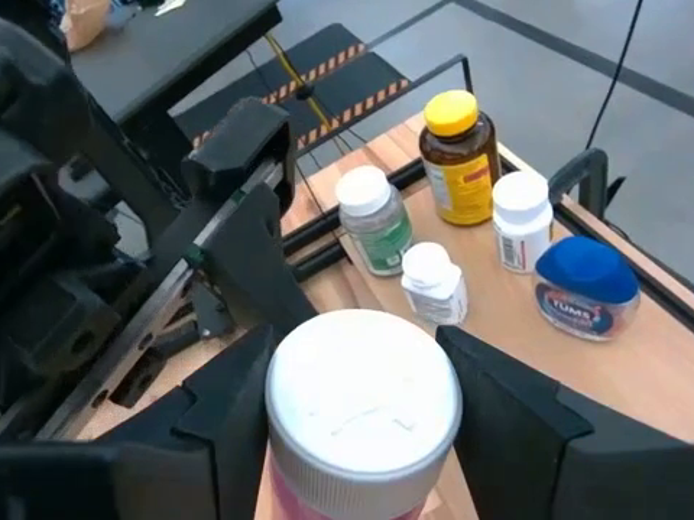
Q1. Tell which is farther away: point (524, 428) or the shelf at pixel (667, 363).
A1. shelf at pixel (667, 363)

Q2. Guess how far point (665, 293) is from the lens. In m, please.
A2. 0.440

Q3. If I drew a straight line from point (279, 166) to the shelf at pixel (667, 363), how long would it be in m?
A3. 0.365

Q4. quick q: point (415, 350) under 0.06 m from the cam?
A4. No.

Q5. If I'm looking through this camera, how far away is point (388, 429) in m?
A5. 0.090

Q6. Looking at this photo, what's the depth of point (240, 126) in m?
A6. 0.148

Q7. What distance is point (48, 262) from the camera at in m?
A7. 0.121

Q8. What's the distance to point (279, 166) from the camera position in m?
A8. 0.166

